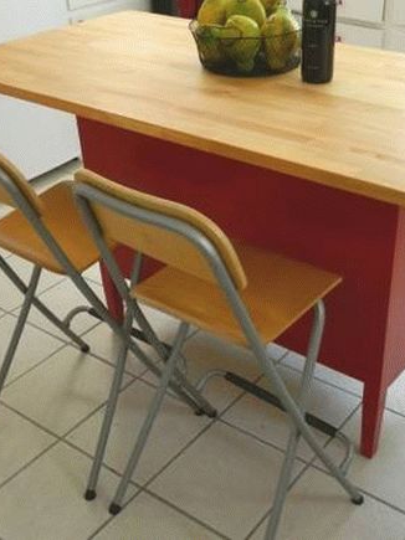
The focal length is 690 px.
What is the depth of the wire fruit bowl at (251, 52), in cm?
160.3
